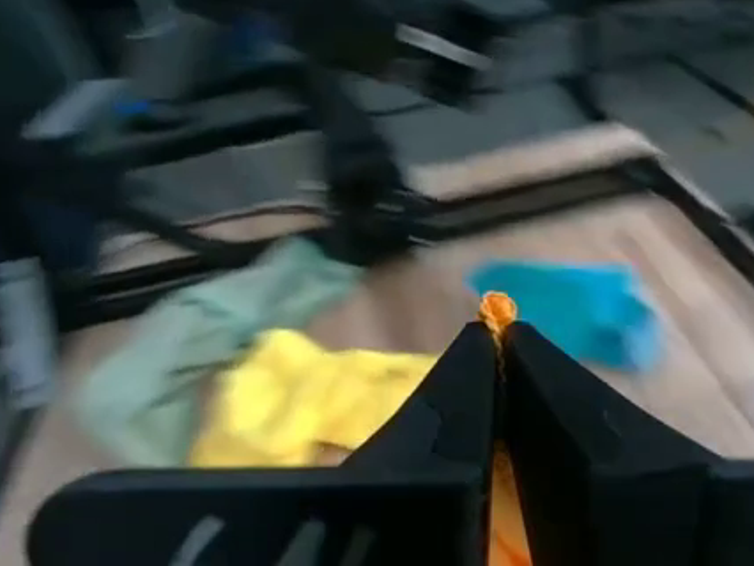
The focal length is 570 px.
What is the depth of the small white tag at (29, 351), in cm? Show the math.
True span ≈ 15.1 cm
Edge pixels: (16, 262), (37, 405)
Span in pixels = √((37 − 16)² + (405 − 262)²) = 145 px
Distance from the camera = focal length × true span ÷ span in pixels = 570 × 15.1 ÷ 145 = 59.4 cm
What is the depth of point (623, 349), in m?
0.51
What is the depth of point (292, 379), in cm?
52.1
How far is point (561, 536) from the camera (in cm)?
6.8
